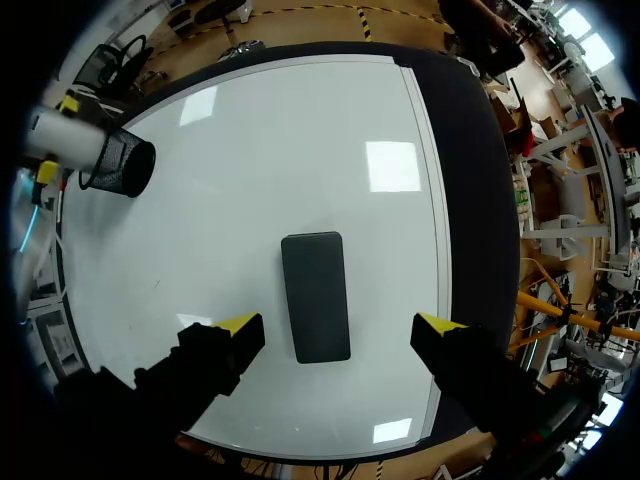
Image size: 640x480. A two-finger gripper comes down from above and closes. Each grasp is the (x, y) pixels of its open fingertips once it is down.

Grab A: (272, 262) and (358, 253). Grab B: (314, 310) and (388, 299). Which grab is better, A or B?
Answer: A

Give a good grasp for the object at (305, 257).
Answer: [[281, 297], [356, 292]]

